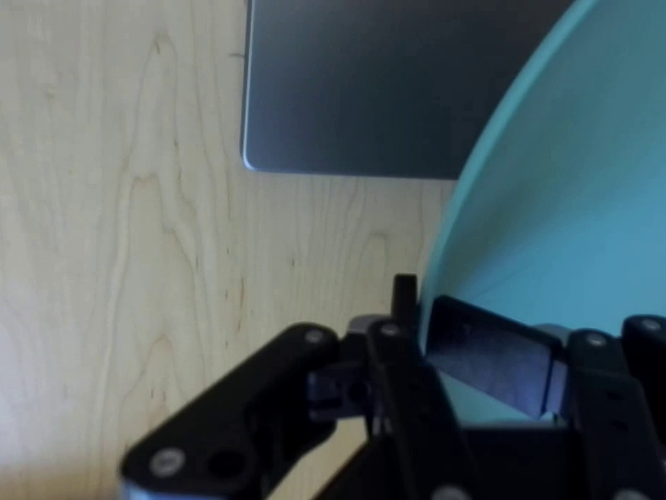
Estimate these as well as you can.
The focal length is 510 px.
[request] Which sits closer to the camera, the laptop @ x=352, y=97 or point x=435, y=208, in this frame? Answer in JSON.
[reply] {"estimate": "laptop @ x=352, y=97"}
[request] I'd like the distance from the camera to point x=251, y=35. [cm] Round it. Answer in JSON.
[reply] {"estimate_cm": 24}
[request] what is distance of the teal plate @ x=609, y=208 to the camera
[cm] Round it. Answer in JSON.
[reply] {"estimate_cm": 16}
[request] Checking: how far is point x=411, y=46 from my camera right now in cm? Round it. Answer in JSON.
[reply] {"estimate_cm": 27}
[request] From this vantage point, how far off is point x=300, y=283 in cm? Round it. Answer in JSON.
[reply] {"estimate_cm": 31}
